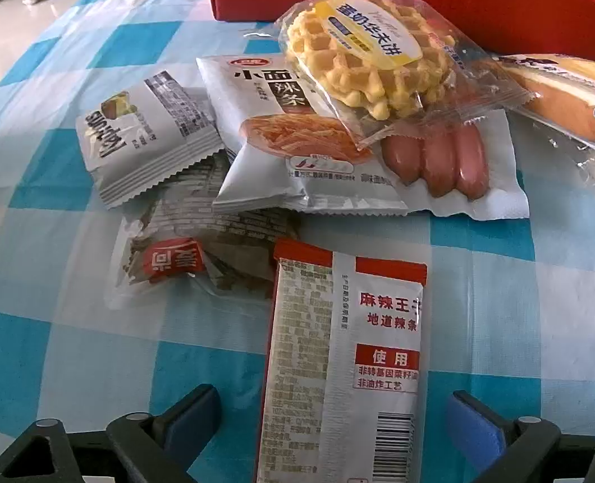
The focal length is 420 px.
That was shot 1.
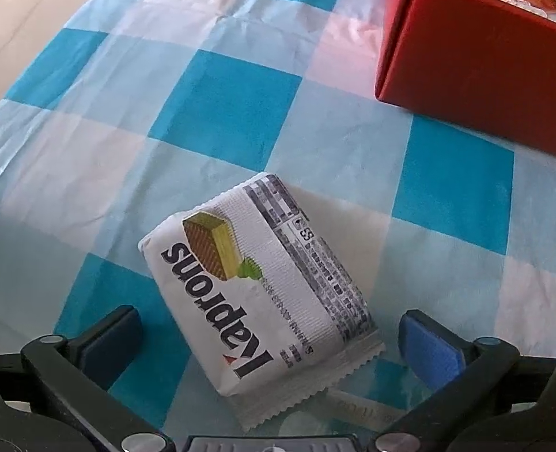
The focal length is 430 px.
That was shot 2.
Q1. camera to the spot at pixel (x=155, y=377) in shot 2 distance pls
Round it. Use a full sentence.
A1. Along the camera's viewing axis, the spot at pixel (x=155, y=377) in shot 2 is 14 centimetres out.

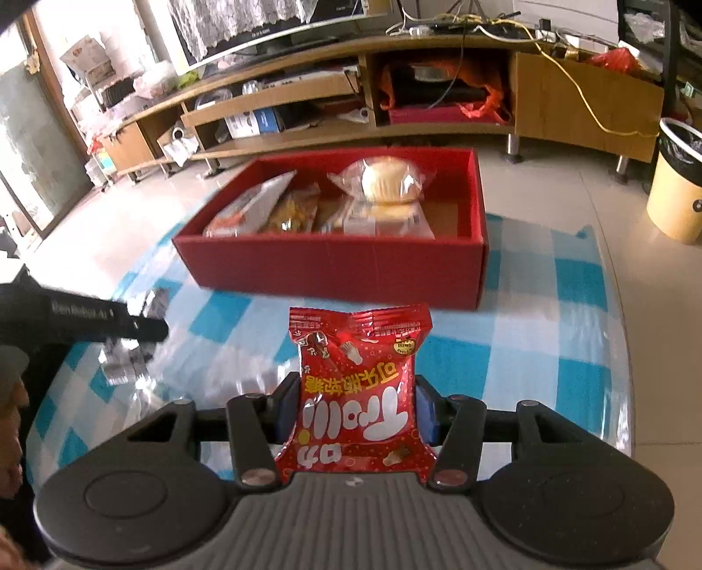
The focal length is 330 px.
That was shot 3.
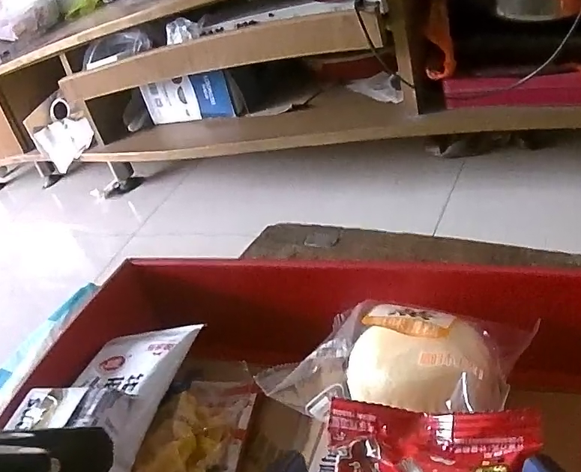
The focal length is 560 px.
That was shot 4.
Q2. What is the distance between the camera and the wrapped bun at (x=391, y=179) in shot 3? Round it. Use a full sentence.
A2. The distance from the camera to the wrapped bun at (x=391, y=179) in shot 3 comes out to 30 centimetres.

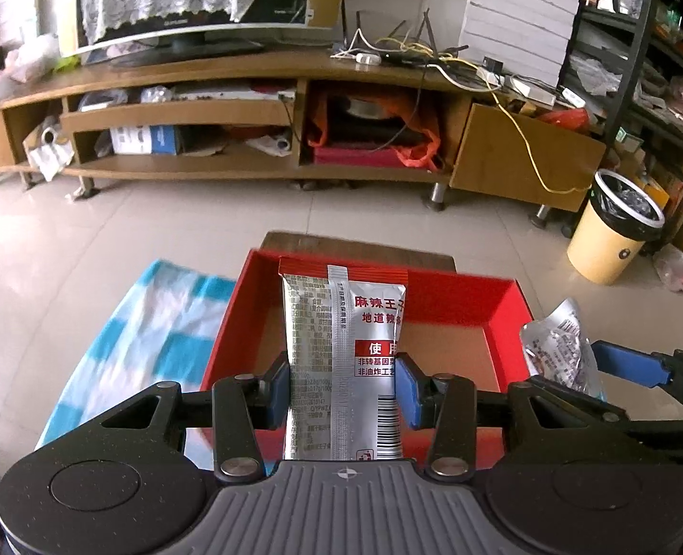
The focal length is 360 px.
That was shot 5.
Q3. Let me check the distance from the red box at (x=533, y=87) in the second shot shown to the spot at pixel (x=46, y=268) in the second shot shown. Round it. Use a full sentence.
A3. The estimated distance from the spot at pixel (x=46, y=268) in the second shot shown to the red box at (x=533, y=87) in the second shot shown is 22 centimetres.

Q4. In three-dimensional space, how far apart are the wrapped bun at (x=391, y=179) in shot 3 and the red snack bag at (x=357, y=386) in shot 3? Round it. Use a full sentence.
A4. The wrapped bun at (x=391, y=179) in shot 3 and the red snack bag at (x=357, y=386) in shot 3 sit about 23 centimetres from each other.

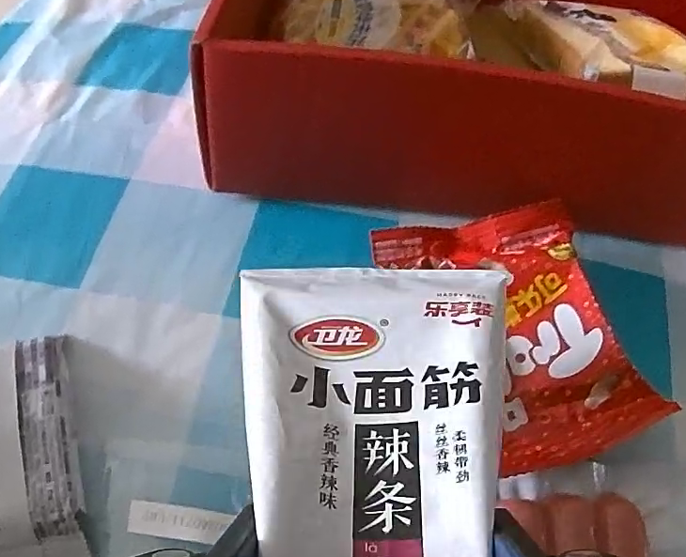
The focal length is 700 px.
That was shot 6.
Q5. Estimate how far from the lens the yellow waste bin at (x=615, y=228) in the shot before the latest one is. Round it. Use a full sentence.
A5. The depth at the yellow waste bin at (x=615, y=228) in the shot before the latest one is 74 centimetres.

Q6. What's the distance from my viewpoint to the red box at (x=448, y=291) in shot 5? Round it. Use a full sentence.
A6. The range from the camera to the red box at (x=448, y=291) in shot 5 is 36 centimetres.

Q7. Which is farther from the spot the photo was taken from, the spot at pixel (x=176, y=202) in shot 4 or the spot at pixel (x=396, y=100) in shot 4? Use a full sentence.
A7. Comparing the spot at pixel (x=396, y=100) in shot 4 and the spot at pixel (x=176, y=202) in shot 4, the more distant object is the spot at pixel (x=176, y=202) in shot 4.

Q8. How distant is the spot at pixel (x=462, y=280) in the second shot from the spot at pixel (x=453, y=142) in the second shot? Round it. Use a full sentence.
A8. Going straight from the spot at pixel (x=453, y=142) in the second shot to the spot at pixel (x=462, y=280) in the second shot covers 6 centimetres.

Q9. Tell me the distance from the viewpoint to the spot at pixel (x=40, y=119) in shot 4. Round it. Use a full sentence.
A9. Seen from the camera, the spot at pixel (x=40, y=119) in shot 4 lies at a depth of 127 centimetres.

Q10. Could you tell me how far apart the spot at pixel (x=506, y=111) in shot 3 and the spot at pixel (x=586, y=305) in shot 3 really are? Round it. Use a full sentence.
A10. In the real scene, the spot at pixel (x=506, y=111) in shot 3 and the spot at pixel (x=586, y=305) in shot 3 are separated by 76 centimetres, point to point.

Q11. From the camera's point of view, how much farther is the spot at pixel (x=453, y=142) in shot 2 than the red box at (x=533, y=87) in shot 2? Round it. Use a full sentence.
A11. The spot at pixel (x=453, y=142) in shot 2 is more remote from the camera than the red box at (x=533, y=87) in shot 2 by 3 centimetres.

